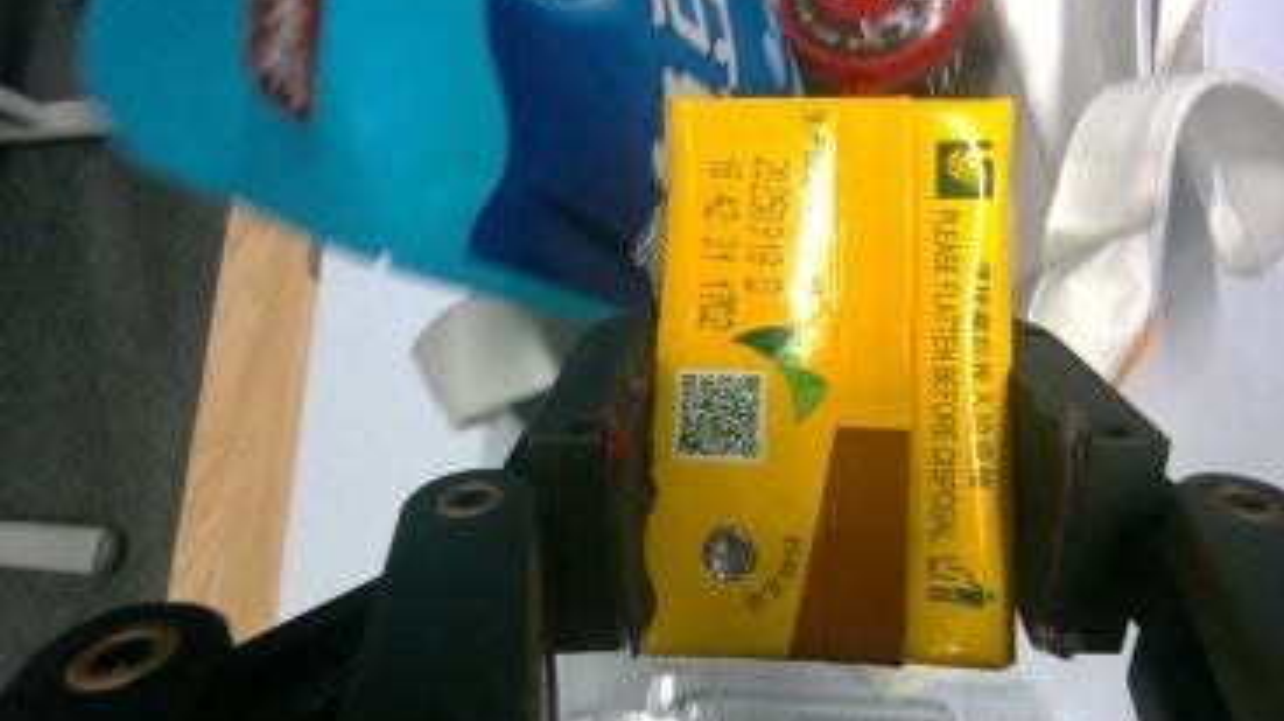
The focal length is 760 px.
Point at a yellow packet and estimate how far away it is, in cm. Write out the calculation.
Pixel: (827, 547)
Edge pixels: (828, 658), (845, 99)
Size in the image = √((845 − 828)² + (658 − 99)²) = 559 px
Real size ≈ 6.7 cm
Distance = focal length × real size / size in the image = 760 × 6.7 / 559 = 9.1 cm
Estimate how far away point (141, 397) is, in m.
1.22
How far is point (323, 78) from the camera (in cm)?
9.9
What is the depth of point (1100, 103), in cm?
16.1
